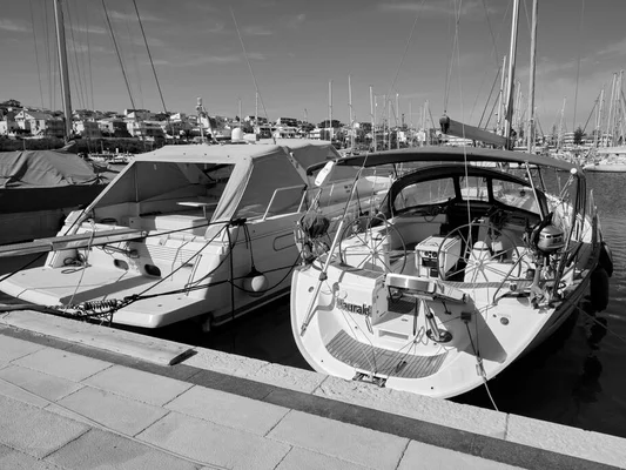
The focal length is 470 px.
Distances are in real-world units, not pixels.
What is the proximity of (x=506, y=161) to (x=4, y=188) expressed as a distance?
1198 cm

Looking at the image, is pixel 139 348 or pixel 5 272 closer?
pixel 139 348

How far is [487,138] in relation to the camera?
7742 millimetres

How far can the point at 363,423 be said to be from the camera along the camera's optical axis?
10.6 feet

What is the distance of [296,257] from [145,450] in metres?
5.53

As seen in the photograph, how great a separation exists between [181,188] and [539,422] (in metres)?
8.63

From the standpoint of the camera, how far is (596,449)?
9.33 ft

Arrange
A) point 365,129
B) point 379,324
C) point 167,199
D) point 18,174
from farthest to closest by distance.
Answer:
point 365,129 → point 18,174 → point 167,199 → point 379,324

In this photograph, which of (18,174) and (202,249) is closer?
(202,249)

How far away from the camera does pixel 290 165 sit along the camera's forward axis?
28.8 ft

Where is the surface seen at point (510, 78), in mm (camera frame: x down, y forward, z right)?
(-3619, 10793, 4556)

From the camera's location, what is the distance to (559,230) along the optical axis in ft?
15.0

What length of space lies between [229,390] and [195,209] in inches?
266

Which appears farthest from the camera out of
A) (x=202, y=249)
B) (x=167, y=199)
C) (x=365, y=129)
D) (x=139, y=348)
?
(x=365, y=129)

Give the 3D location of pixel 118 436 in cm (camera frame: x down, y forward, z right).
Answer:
(133, 315, -129)

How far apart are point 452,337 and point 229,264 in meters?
3.48

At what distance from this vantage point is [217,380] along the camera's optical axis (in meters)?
3.85

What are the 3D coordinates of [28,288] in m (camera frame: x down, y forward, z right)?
(0.75, 6.76, -4.01)

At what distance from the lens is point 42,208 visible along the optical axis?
12650 mm

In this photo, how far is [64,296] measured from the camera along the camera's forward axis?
648cm

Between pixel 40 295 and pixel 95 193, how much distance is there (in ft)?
25.8

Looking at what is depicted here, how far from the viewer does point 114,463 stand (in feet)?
9.46

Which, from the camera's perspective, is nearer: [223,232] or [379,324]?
[379,324]
